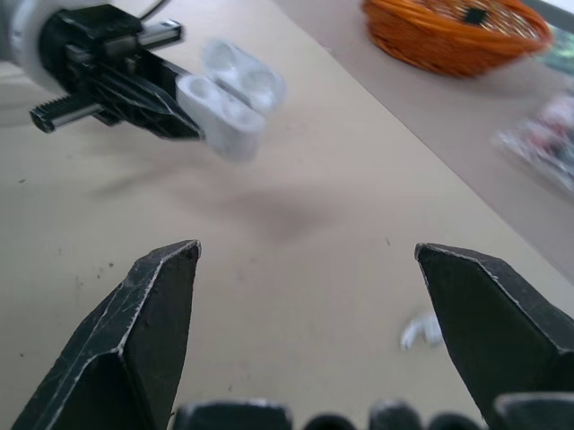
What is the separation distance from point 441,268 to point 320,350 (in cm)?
11.6

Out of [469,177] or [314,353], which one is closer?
[314,353]

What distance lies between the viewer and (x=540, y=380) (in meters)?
0.060

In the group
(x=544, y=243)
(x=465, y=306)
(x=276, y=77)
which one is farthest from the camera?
(x=544, y=243)

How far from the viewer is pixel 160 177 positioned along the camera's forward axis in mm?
244

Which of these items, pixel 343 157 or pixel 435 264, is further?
pixel 343 157

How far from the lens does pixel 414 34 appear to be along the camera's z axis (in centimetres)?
40.0

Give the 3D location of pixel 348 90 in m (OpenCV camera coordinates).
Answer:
(0.064, -0.134, 0.373)

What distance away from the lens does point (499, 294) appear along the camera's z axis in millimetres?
68

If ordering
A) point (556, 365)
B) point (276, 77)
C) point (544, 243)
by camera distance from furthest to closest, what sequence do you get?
point (544, 243), point (276, 77), point (556, 365)

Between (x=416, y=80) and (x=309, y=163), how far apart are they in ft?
0.759

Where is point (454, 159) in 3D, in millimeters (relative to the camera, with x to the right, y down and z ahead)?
(155, -53, 326)

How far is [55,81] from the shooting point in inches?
8.11

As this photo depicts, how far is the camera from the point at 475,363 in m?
0.078

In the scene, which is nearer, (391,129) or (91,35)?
(91,35)

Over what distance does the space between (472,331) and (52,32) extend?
0.239 meters

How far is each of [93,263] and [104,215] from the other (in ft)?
0.114

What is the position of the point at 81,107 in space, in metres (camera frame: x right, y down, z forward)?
(-0.117, -0.062, 0.196)

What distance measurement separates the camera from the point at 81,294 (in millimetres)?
183

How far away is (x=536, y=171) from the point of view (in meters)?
0.340

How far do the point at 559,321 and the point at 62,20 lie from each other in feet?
0.807

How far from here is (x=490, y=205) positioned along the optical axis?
28.8 centimetres

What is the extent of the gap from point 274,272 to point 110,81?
14.2 cm
